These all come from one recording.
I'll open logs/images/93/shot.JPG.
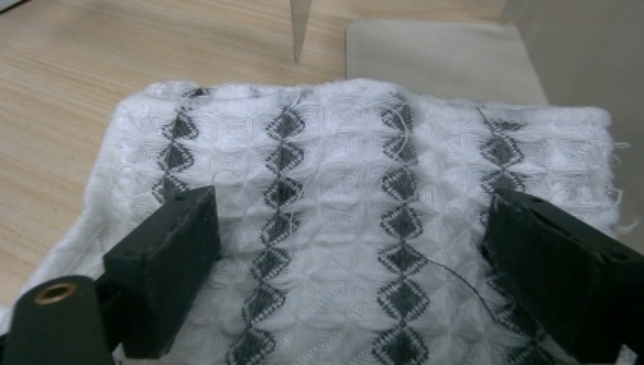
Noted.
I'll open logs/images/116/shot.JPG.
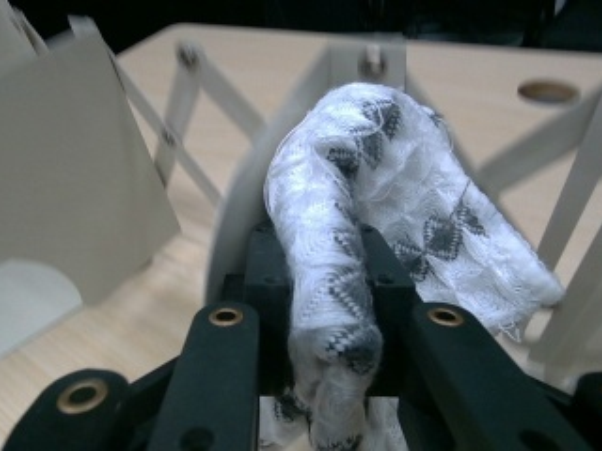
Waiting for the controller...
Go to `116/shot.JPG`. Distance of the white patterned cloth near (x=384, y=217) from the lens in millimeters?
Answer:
110
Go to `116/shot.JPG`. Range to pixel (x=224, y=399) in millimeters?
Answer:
53
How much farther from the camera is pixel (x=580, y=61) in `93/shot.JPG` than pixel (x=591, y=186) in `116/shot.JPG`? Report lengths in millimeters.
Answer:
27
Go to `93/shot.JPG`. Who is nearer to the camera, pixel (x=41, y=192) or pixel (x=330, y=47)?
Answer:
pixel (x=41, y=192)
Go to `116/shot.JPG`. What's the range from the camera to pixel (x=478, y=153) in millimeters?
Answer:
333
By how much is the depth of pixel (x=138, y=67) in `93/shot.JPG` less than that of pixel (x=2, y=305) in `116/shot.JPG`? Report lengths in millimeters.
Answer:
122
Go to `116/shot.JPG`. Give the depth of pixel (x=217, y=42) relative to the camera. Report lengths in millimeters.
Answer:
578
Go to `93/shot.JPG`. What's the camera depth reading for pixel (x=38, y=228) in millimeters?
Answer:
108
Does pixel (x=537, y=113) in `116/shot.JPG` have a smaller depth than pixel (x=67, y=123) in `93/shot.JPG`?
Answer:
No
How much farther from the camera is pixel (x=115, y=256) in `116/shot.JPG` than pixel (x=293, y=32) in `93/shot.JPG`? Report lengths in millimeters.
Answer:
76
